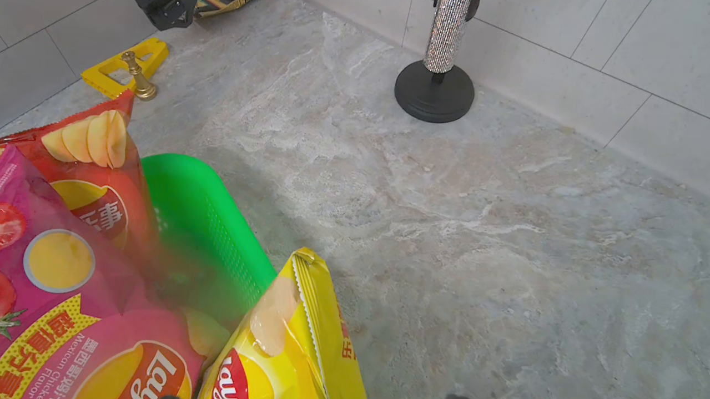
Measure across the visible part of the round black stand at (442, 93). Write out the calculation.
Actual size: about 11.1 cm
Endpoints: (395, 87), (473, 98)
Size in the image = sqrt((473 - 395)^2 + (98 - 87)^2) = 79 px
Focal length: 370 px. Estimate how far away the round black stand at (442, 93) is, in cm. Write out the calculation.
Depth = focal length * actual size / size in the image = 370 * 11.1 / 79 = 52.0 cm
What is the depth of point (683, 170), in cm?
46.9
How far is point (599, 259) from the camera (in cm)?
41.3
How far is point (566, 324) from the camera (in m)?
0.379
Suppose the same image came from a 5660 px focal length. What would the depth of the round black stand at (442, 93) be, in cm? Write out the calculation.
Depth = focal length * actual size / size in the image = 5660 * 11.1 / 79 = 795.3 cm
